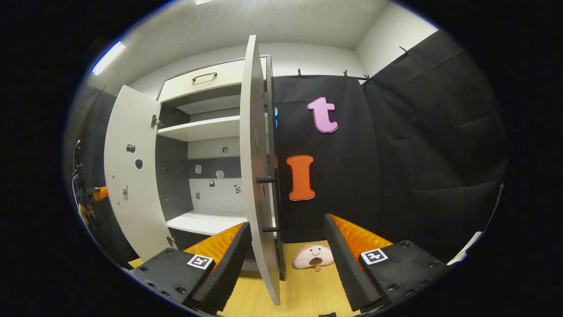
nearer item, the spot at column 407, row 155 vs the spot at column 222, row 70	the spot at column 222, row 70
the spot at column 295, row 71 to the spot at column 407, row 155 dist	1235 mm
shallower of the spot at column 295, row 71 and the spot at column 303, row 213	the spot at column 303, row 213
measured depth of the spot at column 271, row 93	472 mm
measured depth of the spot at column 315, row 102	979 mm
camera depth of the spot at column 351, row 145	940 mm
